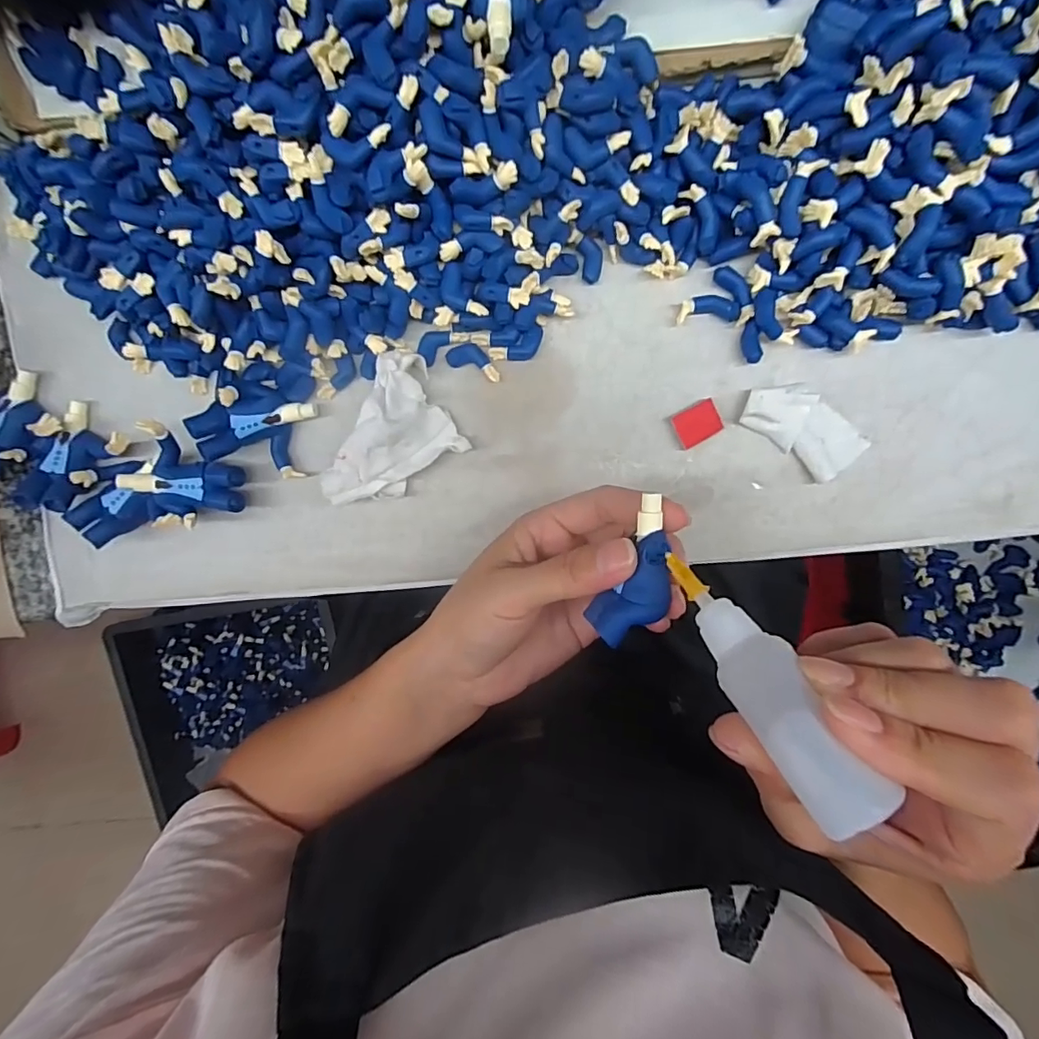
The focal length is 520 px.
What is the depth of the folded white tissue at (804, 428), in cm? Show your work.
Edge pixels: (752, 389), (850, 464)
Physical size ≈ 6.1 cm
Size in pixels = √((850 - 752)² + (464 - 389)²) = 123 px
Depth = focal length · physical size / size in pixels = 520 · 6.1 / 123 = 25.8 cm
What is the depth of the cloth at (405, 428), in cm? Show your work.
Edge pixels: (323, 494), (445, 410)
Physical size ≈ 7.3 cm
Size in pixels = √((445 - 323)² + (494 - 410)²) = 148 px
Depth = focal length · physical size / size in pixels = 520 · 7.3 / 148 = 25.6 cm
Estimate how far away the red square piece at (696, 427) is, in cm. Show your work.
Edge pixels: (675, 435), (718, 412)
Physical size ≈ 2.5 cm
Size in pixels = √((718 - 675)² + (435 - 412)²) = 49 px
Depth = focal length · physical size / size in pixels = 520 · 2.5 / 49 = 26.5 cm
